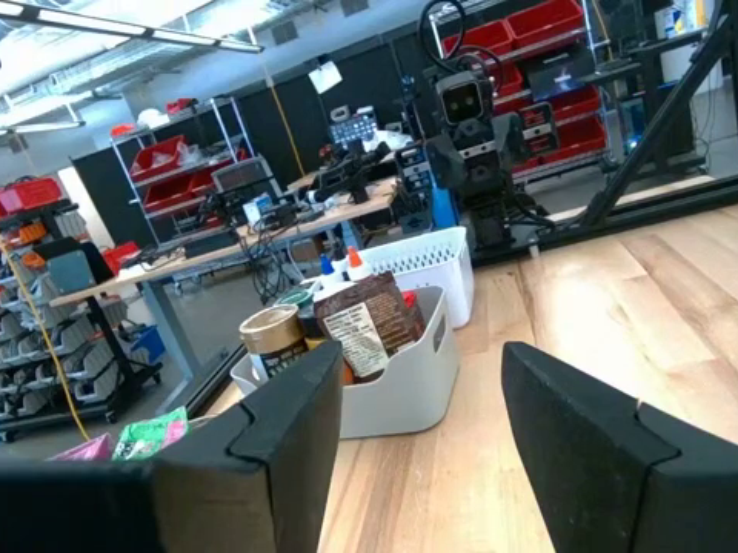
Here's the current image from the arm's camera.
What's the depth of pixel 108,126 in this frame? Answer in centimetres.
about 487.3 cm

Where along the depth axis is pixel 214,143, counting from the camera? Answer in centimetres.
about 495.5 cm

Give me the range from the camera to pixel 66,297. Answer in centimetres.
about 253.6 cm

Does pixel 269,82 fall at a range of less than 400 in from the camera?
yes

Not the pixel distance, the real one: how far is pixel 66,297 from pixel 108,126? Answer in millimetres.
about 2982 mm

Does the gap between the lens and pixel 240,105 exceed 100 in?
yes

